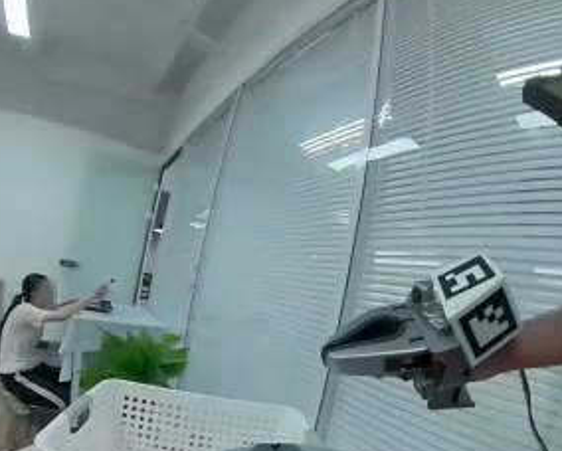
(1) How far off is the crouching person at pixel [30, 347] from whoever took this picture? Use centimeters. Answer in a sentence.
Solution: Along the camera's viewing axis, the crouching person at pixel [30, 347] is 150.9 centimeters out.
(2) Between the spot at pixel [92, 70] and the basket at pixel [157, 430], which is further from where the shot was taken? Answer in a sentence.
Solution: Between the basket at pixel [157, 430] and the spot at pixel [92, 70], the more distant from the lens is the spot at pixel [92, 70].
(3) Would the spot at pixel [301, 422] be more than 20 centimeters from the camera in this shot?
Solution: yes
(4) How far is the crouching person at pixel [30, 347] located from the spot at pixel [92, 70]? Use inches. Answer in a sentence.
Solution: Measured in 3D, the distance from the crouching person at pixel [30, 347] to the spot at pixel [92, 70] is 129.3 inches.
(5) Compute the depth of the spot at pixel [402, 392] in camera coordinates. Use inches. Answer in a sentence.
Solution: The spot at pixel [402, 392] is at a depth of 22.1 inches.
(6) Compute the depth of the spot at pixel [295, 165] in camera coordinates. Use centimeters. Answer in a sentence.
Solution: The range from the camera to the spot at pixel [295, 165] is 117.3 centimeters.
